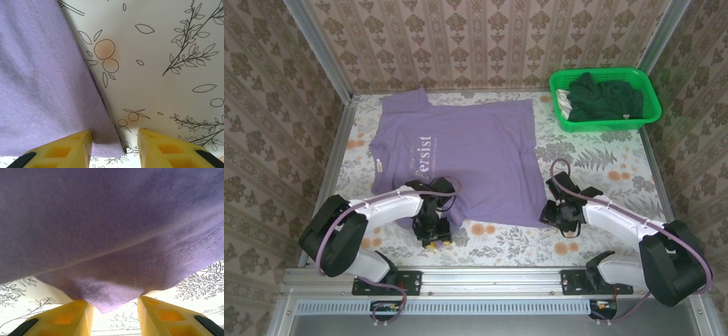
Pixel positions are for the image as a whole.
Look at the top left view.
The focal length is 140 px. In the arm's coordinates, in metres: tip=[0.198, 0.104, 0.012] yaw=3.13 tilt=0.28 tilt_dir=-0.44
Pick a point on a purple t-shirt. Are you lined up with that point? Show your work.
Purple t-shirt: at (38, 77)
Spot straight below the gripper: (115, 135)
Error right in the picture ≈ -0.054 m
Error up in the picture ≈ 0.038 m
Picture right, in the arm's axes = (cos(yaw), sin(yaw)) = (cos(3.13), sin(3.13)) = (-1.000, 0.012)
Picture up, in the arm's axes = (-sin(yaw), cos(yaw)) = (-0.012, -1.000)
Move = error right * picture right + error up * picture up = -0.054 * (-1.000, 0.012) + 0.038 * (-0.012, -1.000) = (0.054, -0.039) m
Goal = tip + move = (0.198, 0.104) + (0.054, -0.039) = (0.252, 0.065) m
Distance to move = sqrt(0.054^2 + (-0.039)^2) = 0.067 m
Lined up (within 0.02 m)? 0.067 >= 0.02, so no
